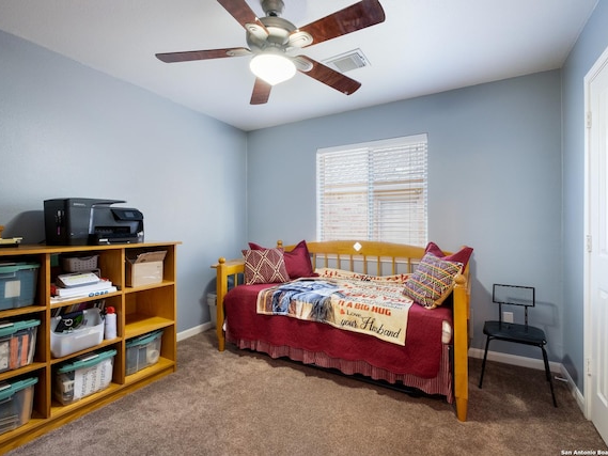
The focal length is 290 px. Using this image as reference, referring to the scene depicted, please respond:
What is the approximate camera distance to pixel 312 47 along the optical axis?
2064 mm

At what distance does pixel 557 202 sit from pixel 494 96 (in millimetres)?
1039

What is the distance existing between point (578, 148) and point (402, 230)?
1467 millimetres

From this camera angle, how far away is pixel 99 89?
8.01ft

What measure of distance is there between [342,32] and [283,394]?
221 cm

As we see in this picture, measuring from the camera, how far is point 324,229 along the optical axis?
11.4 ft

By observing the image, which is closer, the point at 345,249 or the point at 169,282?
the point at 169,282

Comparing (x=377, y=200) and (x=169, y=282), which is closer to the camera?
(x=169, y=282)

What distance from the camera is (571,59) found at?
206 centimetres

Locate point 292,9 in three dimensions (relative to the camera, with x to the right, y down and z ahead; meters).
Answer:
(-0.06, -1.25, 1.68)

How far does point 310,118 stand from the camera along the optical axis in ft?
11.4

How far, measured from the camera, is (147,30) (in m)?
1.91

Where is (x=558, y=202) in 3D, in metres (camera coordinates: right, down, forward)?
(2.04, -0.21, 2.32)

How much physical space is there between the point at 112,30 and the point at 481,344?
3681mm

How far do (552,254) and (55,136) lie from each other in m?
3.93

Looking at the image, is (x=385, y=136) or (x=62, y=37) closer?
(x=62, y=37)

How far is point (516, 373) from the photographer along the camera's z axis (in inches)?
90.6

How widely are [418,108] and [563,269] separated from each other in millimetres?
1868

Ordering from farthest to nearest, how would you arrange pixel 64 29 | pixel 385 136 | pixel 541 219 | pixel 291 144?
pixel 291 144 → pixel 385 136 → pixel 541 219 → pixel 64 29

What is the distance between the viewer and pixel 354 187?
3.29 m

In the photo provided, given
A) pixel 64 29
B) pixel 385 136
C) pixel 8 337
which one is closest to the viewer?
pixel 8 337

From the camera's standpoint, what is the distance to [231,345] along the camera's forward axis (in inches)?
114

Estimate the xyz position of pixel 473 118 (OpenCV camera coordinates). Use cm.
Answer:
(154, -100, 263)
